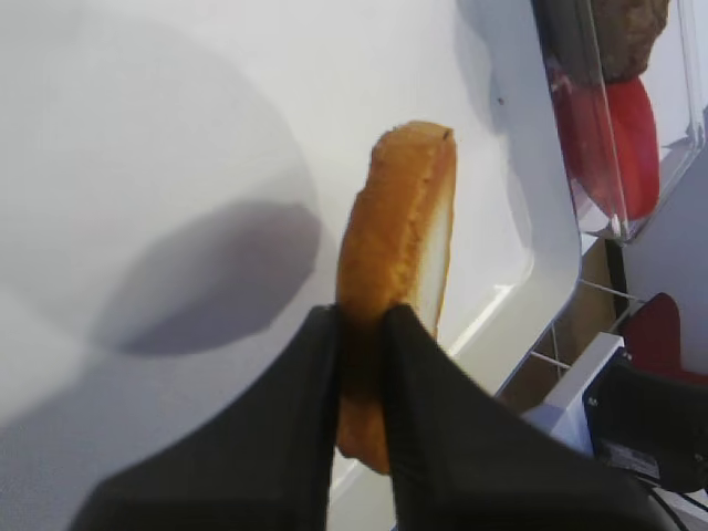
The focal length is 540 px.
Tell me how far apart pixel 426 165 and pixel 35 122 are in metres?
0.10

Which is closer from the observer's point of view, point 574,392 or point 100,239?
point 100,239

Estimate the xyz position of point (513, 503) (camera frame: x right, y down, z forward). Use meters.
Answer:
(0.014, 0.024, 0.050)

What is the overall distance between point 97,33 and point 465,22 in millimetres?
179

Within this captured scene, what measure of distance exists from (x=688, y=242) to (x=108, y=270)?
1578 mm

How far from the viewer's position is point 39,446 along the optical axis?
154 mm

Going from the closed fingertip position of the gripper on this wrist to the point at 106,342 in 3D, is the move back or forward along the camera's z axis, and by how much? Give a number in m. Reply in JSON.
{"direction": "forward", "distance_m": 0.043}

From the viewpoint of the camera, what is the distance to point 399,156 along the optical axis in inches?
5.02

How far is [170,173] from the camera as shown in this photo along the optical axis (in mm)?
173

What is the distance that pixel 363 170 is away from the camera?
233 millimetres

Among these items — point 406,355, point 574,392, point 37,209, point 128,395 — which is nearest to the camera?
point 406,355

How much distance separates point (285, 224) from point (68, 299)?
0.08 metres

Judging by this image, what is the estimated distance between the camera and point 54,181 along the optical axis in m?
0.15

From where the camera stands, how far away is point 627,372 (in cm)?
50.3

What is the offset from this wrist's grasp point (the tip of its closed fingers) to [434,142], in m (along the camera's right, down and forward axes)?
(0.018, -0.052, 0.011)

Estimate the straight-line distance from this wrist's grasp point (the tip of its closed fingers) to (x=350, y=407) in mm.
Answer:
12

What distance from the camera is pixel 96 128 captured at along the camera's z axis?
0.16 m

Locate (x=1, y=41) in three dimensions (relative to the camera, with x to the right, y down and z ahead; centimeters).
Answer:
(-9.1, -5.1, 14.0)

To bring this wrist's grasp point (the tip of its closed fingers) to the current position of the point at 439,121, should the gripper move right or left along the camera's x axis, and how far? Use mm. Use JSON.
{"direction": "right", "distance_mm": 40}

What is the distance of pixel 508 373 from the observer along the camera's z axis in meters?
0.29

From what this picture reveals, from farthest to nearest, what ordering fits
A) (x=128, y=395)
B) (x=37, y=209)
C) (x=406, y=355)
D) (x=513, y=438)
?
(x=128, y=395) → (x=37, y=209) → (x=406, y=355) → (x=513, y=438)

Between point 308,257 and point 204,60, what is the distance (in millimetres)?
82

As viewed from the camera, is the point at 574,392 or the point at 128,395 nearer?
the point at 128,395

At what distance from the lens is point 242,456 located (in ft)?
0.20

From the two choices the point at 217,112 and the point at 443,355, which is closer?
the point at 443,355

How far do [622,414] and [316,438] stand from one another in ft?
1.62

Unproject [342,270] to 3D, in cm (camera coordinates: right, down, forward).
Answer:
(-0.3, 0.7, 12.0)
